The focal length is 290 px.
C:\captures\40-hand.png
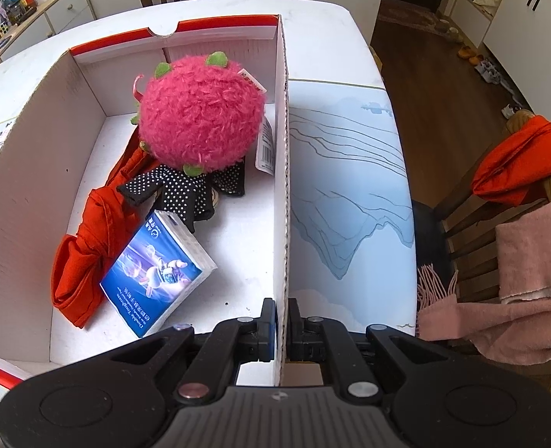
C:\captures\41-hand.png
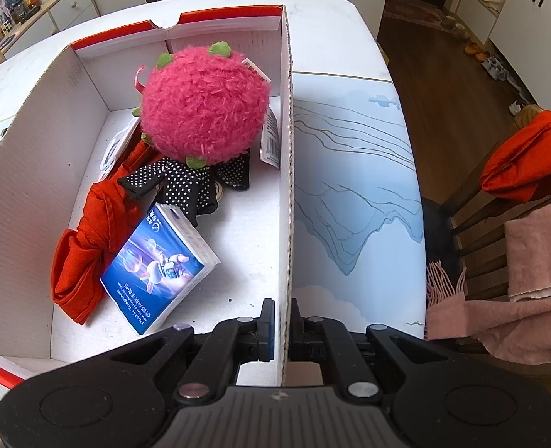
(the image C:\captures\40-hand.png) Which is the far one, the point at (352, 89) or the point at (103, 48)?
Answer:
point at (352, 89)
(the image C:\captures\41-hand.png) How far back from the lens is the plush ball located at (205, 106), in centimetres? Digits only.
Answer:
16.2
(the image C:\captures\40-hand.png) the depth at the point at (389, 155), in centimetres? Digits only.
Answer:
24.9
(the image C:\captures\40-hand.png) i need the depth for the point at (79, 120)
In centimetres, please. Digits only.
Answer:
21.3
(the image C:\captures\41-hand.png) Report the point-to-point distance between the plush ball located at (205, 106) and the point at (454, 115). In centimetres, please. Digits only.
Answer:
174.5
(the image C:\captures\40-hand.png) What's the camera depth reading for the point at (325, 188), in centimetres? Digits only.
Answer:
22.5
